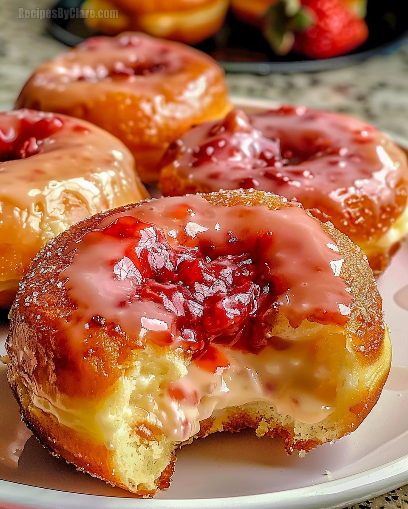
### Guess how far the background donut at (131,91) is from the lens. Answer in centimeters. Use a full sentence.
From where the picture was taken, the background donut at (131,91) is about 37.8 centimeters away.

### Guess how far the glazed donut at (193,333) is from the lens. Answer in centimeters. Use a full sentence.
From where the picture was taken, the glazed donut at (193,333) is about 25.1 centimeters away.

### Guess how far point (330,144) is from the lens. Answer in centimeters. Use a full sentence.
From where the picture was taken, point (330,144) is about 34.4 centimeters away.

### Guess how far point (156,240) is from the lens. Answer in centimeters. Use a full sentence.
From where the picture was taken, point (156,240) is about 26.2 centimeters away.

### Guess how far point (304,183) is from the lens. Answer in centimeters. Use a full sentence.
From where the picture was taken, point (304,183) is about 31.7 centimeters away.

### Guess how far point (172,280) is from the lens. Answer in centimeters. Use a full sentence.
From where the picture was taken, point (172,280) is about 25.9 centimeters away.

